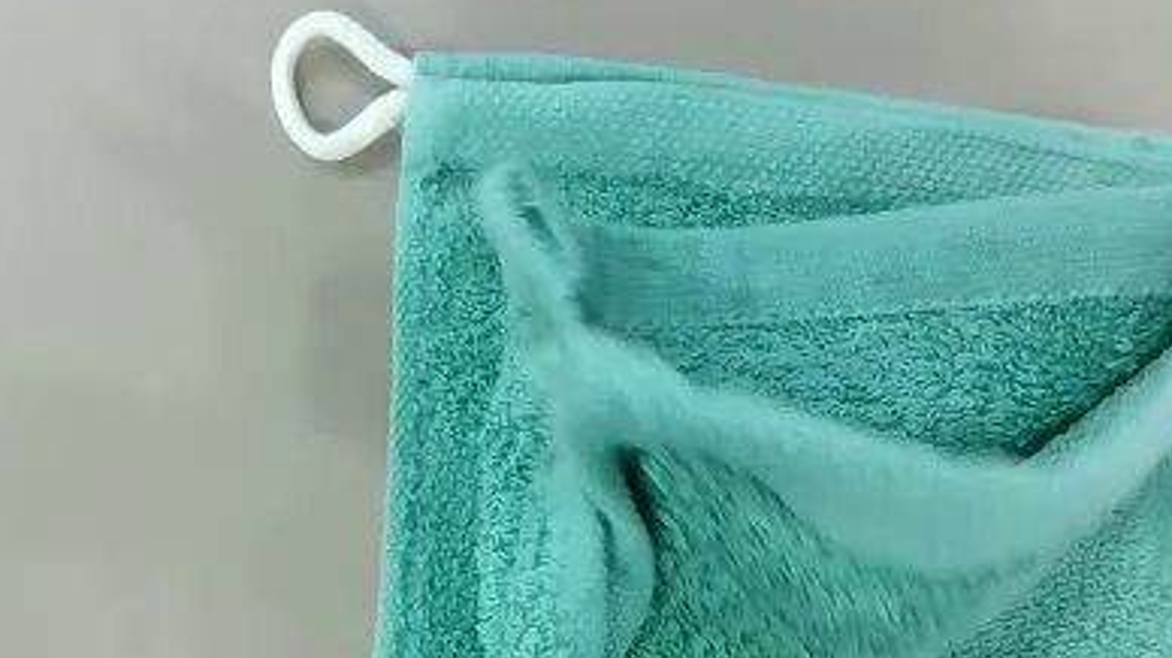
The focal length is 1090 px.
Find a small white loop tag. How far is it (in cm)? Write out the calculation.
Position in the image: (333, 28)
Opposite edges: (296, 142), (373, 34)
Apparent span = sqrt((373 - 296)^2 + (142 - 34)^2) = 133 px
Actual span: about 2.7 cm
Depth = focal length * actual span / apparent span = 1090 * 2.7 / 133 = 22.1 cm
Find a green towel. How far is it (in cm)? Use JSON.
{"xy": [898, 584], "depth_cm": 16.3}
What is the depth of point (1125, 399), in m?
0.164
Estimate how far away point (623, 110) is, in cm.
18.4
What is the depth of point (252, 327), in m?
0.218
